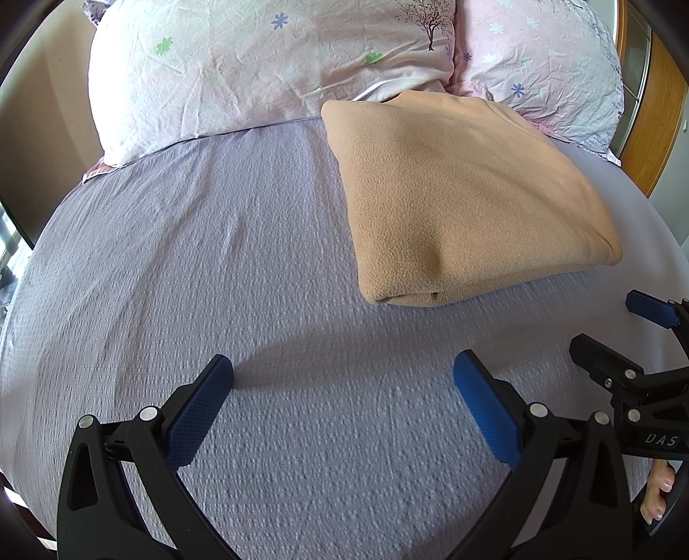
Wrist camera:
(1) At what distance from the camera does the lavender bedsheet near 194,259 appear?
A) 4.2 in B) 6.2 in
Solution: B) 6.2 in
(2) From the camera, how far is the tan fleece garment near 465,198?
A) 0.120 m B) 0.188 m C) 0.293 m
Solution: A) 0.120 m
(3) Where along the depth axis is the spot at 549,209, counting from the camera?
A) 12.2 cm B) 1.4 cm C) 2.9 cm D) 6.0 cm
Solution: A) 12.2 cm
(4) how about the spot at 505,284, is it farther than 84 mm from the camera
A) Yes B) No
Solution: A) Yes
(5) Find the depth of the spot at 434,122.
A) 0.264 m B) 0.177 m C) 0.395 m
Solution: B) 0.177 m
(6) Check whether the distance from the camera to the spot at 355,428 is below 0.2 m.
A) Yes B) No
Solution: A) Yes
